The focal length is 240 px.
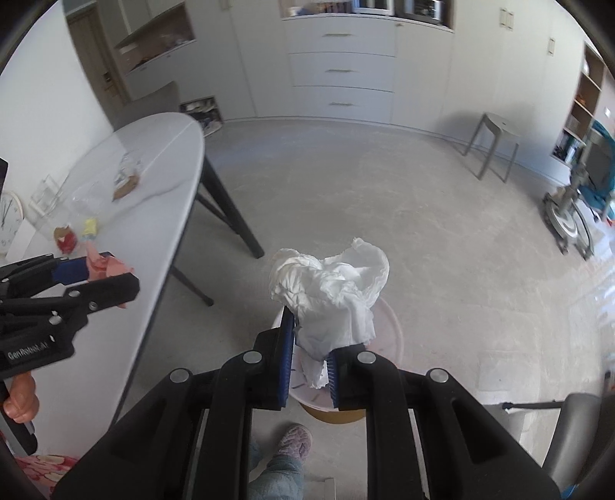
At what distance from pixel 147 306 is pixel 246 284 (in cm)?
85.2

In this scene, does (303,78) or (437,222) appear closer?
(437,222)

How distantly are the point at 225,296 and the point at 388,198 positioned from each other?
1.025 metres

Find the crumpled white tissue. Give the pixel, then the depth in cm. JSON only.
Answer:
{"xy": [330, 296], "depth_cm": 9.1}

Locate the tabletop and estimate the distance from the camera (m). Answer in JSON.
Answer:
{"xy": [161, 153], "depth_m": 0.439}

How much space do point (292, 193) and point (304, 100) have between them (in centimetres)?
96.7

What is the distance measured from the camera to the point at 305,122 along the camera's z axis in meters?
1.832

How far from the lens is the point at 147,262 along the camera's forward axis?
0.277 meters

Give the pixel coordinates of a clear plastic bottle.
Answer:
(82, 200)

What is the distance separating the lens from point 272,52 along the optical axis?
1317mm

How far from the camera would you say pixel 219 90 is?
5.585ft

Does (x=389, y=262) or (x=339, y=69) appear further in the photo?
(x=339, y=69)

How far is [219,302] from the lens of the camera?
1.051m

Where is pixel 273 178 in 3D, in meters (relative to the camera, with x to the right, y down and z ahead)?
(-0.214, -0.489, 1.472)

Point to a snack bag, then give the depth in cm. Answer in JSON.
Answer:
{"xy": [125, 184], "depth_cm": 37.1}

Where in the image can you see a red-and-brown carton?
[65,239]

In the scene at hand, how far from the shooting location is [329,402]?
1.291ft

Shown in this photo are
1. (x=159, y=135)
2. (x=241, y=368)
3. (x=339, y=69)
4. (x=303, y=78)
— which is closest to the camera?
(x=241, y=368)

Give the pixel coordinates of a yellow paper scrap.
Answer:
[90, 227]

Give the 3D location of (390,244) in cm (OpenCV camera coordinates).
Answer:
(41.6, -4.8, 112.3)

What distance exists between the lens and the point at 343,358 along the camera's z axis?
0.078m

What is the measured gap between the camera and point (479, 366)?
0.749 meters

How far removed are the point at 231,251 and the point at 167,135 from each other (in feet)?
2.517
